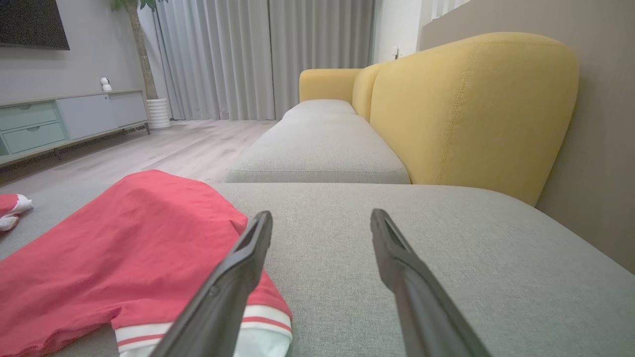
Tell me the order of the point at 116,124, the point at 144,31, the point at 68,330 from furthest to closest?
the point at 144,31 → the point at 116,124 → the point at 68,330

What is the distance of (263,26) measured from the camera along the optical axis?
127.49 inches

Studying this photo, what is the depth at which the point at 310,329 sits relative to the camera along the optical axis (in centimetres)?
21.1

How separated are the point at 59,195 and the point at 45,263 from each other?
33.7cm

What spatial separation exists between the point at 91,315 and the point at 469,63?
75.0cm

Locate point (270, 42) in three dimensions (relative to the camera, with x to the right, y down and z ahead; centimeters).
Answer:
(-65.8, -215.5, 333.8)

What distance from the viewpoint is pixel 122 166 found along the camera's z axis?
1.829 metres

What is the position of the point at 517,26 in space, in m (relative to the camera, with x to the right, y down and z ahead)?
(0.634, -0.546, 0.738)

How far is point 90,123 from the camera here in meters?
2.095

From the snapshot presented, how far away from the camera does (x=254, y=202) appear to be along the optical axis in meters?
0.404

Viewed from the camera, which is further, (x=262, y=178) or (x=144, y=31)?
(x=144, y=31)

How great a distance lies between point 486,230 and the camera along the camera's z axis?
1.132 ft

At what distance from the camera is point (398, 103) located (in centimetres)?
95.4

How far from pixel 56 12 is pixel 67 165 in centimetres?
141.3

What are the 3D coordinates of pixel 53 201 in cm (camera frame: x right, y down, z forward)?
(-50.7, 0.5, 44.6)

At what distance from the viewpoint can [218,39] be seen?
3.302m

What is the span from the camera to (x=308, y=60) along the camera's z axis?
344.4 cm

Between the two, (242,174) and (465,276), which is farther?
(242,174)

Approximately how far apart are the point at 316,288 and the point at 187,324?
199 mm

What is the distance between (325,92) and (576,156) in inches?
101.48

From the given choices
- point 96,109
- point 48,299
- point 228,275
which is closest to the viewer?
point 228,275

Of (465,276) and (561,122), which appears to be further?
(561,122)

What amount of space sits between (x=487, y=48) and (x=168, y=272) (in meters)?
0.715
